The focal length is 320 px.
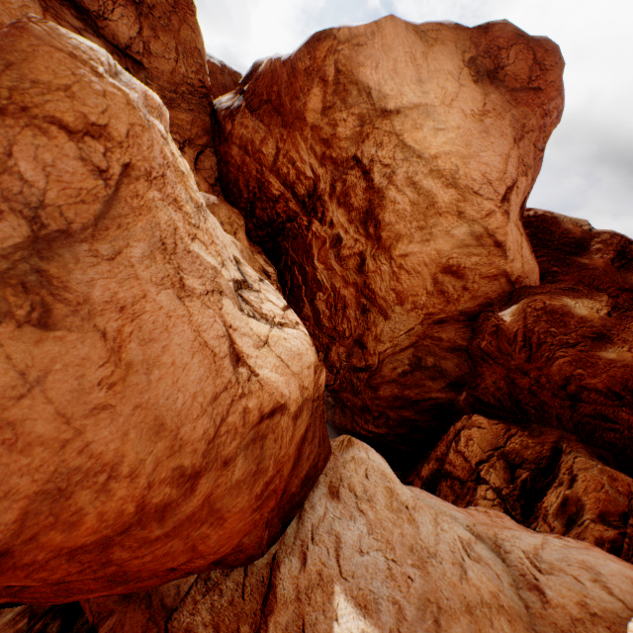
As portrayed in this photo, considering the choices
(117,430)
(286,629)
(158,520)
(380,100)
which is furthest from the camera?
(380,100)

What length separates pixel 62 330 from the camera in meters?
3.72

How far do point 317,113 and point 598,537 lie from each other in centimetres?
1879

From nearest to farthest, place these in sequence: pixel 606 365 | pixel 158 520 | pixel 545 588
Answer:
pixel 158 520 → pixel 545 588 → pixel 606 365

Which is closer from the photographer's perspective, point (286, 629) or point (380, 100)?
point (286, 629)

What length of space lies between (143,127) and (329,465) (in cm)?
824

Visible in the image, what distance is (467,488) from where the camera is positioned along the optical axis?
35.8 feet

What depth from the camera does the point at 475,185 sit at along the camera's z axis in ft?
48.1

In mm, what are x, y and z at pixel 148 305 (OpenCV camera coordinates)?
(-2419, -164, 4566)

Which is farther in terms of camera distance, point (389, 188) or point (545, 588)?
point (389, 188)

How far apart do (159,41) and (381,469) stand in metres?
23.7

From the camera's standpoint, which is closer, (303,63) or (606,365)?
(606,365)

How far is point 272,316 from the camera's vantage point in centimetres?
765

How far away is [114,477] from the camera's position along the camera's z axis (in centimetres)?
381

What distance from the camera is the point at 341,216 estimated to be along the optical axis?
52.5ft

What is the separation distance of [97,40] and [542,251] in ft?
108

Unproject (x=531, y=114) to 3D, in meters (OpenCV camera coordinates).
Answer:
(11.87, -11.16, 17.47)

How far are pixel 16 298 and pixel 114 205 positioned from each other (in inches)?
70.2

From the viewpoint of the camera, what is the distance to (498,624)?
5.18 metres

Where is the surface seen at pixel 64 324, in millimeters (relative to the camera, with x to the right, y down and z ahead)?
(-2978, 99, 3744)

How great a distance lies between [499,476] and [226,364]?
10653 mm

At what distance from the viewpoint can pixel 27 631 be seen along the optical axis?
9000 millimetres

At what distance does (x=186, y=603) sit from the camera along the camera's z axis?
7.22 meters
